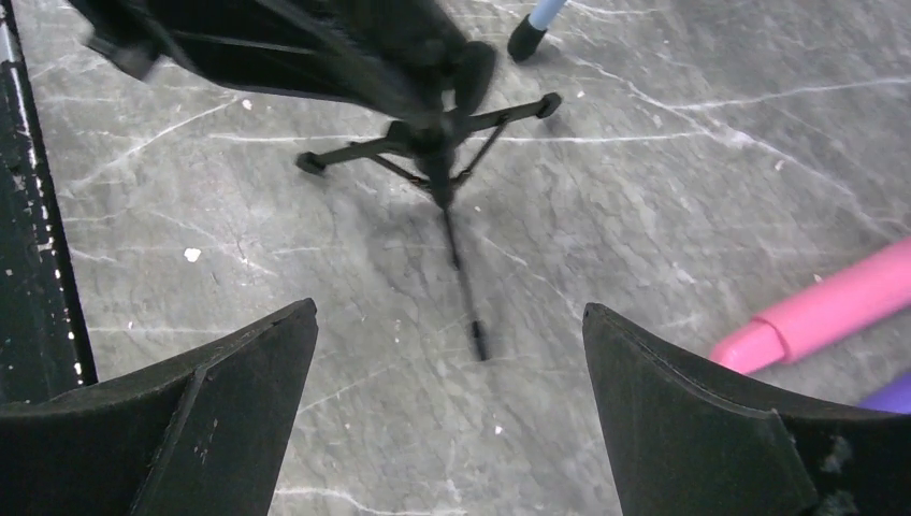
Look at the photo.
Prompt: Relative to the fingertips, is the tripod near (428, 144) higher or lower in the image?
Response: Higher

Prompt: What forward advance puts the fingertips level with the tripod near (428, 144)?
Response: ~85 mm

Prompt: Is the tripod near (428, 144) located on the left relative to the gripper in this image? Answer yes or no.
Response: Yes

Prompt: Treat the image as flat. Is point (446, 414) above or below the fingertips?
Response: Below

